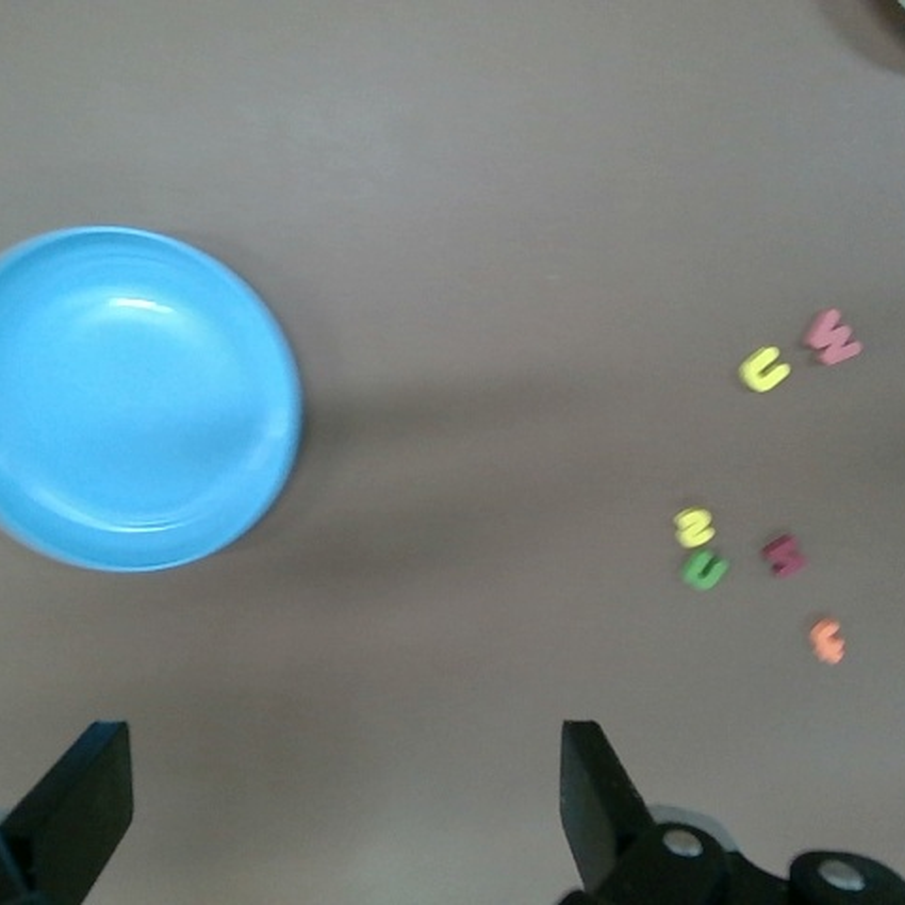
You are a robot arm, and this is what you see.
Camera frame vertical offset sign from the gripper axis for the blue plate near column 114, row 387 = Up.
the blue plate near column 114, row 387 side relative to gripper (left/right) = Left.
the blue plate near column 114, row 387 forward offset from the fingertips along the gripper's pointing direction = 0.269 meters.
